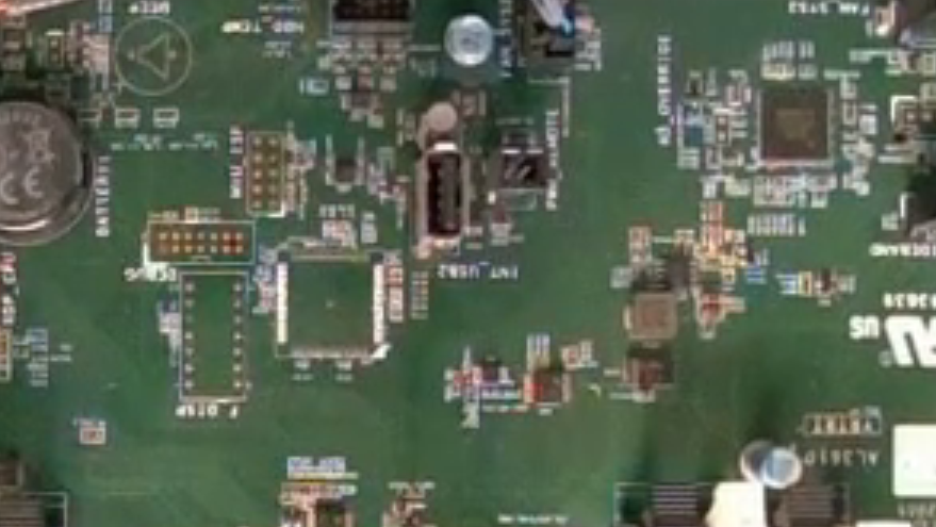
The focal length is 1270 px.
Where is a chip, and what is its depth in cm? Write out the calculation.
Pixel: (793, 106)
Opposite edges: (793, 84), (793, 164)
Apparent size = 164 - 84 = 80 px
Actual size ≈ 1.3 cm
Distance = focal length * actual size / apparent size = 1270 * 1.3 / 80 = 20.6 cm
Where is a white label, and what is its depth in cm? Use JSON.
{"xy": [928, 455], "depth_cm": 19.9}
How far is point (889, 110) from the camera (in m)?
0.200
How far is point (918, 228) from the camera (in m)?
0.197
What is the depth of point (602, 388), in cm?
19.9
